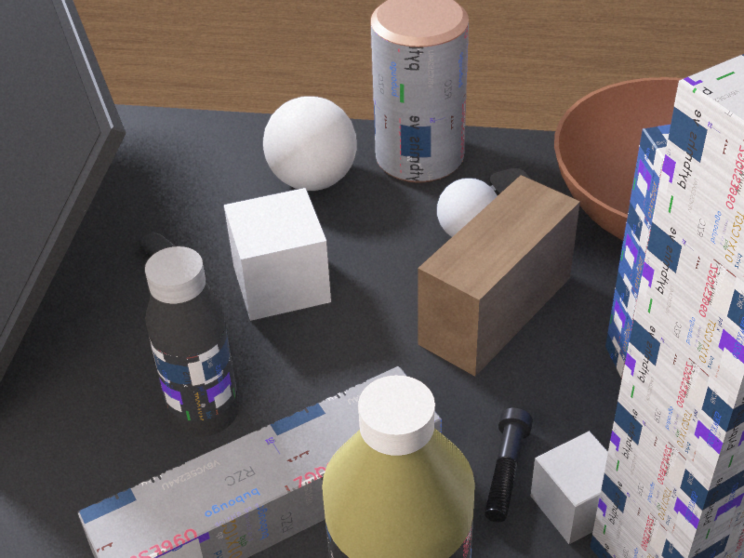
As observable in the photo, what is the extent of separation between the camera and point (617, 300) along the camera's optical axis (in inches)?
25.69

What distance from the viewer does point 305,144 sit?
76.1 cm

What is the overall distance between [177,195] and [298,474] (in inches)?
11.85

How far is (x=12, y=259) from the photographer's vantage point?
0.623 metres

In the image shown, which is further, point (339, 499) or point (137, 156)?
point (137, 156)

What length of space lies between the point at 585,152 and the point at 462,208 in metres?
0.115

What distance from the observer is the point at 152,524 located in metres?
0.559

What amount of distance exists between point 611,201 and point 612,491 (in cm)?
29.3

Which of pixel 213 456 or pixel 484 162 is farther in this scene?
pixel 484 162

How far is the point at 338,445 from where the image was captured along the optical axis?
59.1 centimetres

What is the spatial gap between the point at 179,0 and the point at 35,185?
2210 millimetres

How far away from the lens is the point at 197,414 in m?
0.634

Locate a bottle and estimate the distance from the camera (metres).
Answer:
(190, 344), 0.594 metres

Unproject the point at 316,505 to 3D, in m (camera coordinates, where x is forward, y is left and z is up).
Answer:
(0.591, 0.029, -0.121)

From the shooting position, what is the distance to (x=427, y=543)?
0.450 metres

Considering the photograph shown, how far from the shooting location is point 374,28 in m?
0.743

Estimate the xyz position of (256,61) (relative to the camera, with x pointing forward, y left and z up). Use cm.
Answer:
(250.6, 26.1, 49.0)

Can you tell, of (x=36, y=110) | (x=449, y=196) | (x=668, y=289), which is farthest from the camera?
(x=449, y=196)

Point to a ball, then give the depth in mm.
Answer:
[462, 204], 734 mm
